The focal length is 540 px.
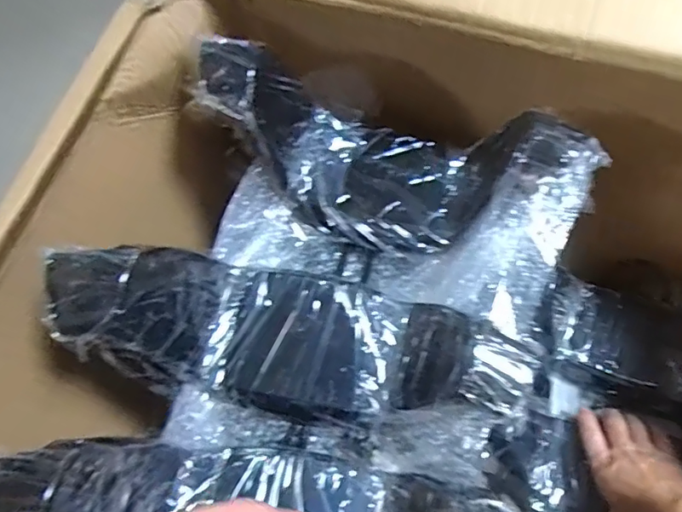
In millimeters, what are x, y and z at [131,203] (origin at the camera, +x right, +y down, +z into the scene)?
(-173, -44, 486)

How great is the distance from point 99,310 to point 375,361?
19.7cm

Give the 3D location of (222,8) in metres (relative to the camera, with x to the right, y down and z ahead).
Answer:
(-0.091, -0.196, 0.445)

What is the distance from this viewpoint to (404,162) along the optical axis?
19.61 inches

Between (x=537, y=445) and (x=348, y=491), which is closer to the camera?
(x=348, y=491)

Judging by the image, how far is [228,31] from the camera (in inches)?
18.15

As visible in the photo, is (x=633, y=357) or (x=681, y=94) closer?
(x=681, y=94)

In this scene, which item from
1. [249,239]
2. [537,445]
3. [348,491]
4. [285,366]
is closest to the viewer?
[348,491]

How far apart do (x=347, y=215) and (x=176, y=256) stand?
0.159m

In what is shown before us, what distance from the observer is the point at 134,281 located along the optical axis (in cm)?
34.4

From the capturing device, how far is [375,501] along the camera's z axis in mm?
377

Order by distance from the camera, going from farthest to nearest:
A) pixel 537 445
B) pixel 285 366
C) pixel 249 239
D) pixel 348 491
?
pixel 537 445 > pixel 249 239 > pixel 285 366 > pixel 348 491

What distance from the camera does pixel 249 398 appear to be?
16.88 inches

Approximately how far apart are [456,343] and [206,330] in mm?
192

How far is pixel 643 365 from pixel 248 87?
512 millimetres

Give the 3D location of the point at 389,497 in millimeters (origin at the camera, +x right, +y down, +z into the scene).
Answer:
(35, 169, 377)

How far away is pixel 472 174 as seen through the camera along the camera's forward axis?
48.4cm

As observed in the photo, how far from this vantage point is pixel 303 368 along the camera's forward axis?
43.0cm

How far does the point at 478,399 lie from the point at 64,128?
0.319 metres

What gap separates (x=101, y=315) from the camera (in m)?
0.337

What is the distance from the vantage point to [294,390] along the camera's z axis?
0.426 meters

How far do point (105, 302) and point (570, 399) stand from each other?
1.729ft

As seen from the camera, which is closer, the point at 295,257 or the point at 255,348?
the point at 255,348
